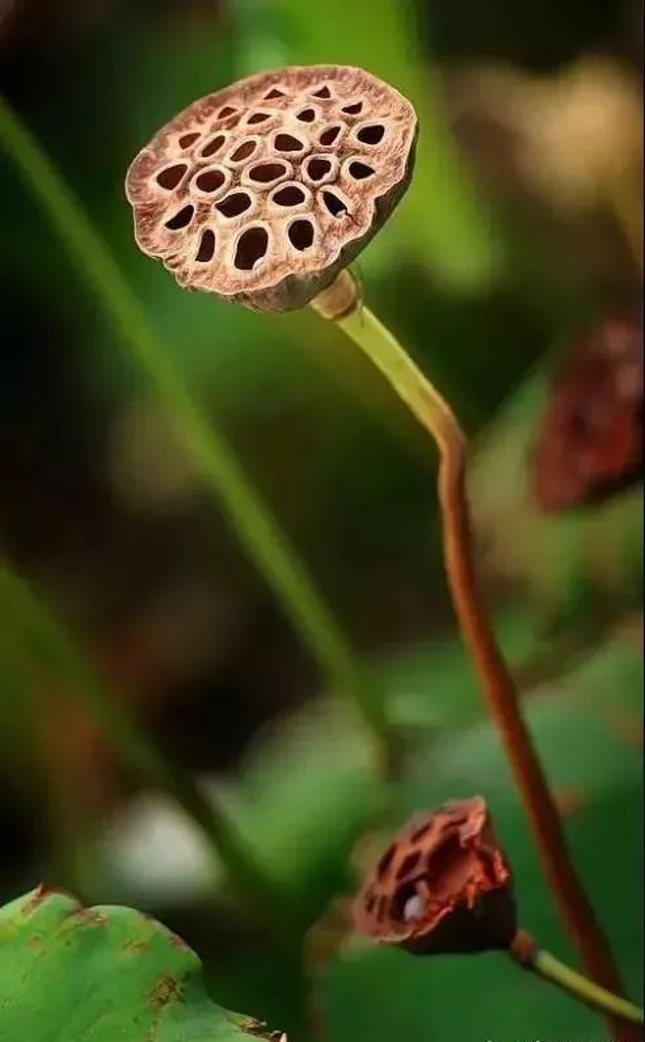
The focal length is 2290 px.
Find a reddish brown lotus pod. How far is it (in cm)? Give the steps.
Location: (273, 184)
Endpoints: (142, 249), (412, 110)
Span in the image = √((412 - 142)² + (249 - 110)²) = 304 px
Actual span ≈ 8.8 cm
Distance = focal length · actual span / span in the image = 2290 · 8.8 / 304 = 66.3 cm
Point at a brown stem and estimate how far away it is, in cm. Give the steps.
Location: (481, 623)
Endpoints: (345, 271), (612, 1026)
Span in the image = √((612 - 345)² + (1026 - 271)²) = 801 px
Actual span ≈ 27.9 cm
Distance = focal length · actual span / span in the image = 2290 · 27.9 / 801 = 79.8 cm
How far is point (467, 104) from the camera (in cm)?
115.8
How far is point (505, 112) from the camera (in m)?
1.179
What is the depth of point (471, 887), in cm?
70.8
